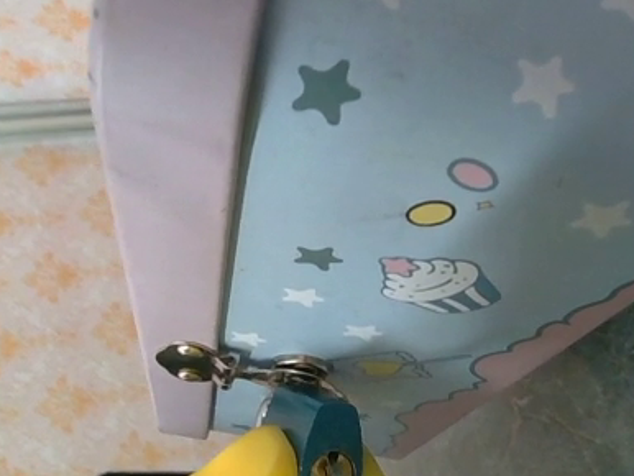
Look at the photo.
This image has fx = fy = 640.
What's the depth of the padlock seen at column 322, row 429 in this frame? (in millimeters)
109

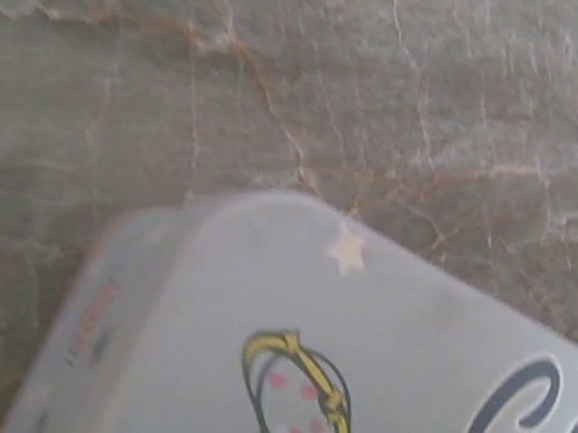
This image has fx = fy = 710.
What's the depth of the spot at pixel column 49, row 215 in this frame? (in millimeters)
150

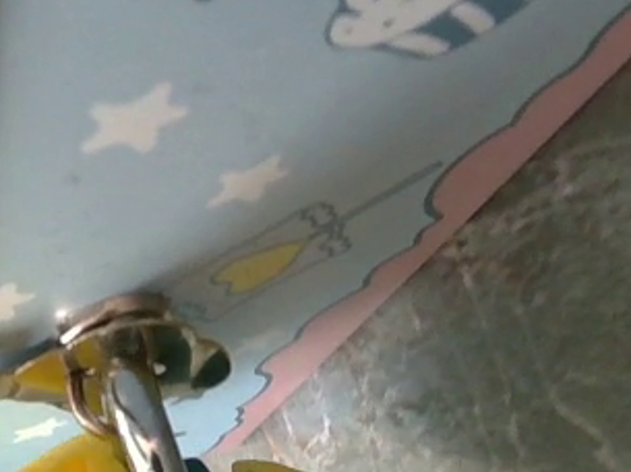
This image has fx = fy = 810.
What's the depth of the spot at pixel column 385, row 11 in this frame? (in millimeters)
56

